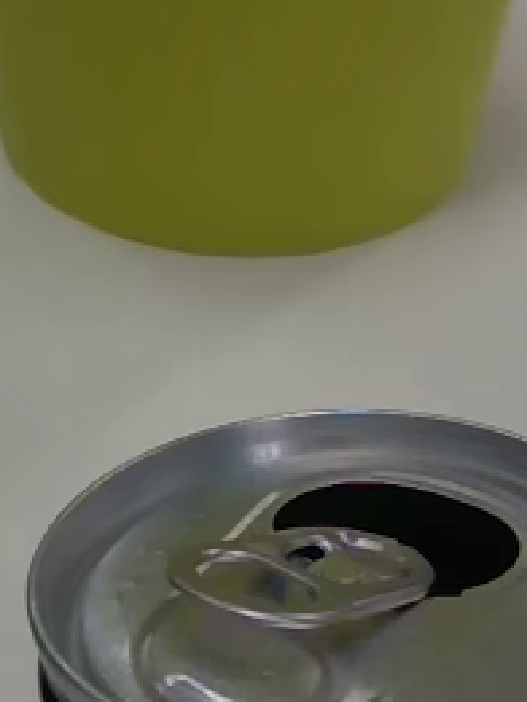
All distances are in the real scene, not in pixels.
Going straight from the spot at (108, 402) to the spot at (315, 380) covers 5.2 cm.
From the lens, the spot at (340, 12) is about 26.6 cm away.
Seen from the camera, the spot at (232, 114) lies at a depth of 28.2 cm.
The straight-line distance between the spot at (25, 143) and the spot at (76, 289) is 5.4 cm.
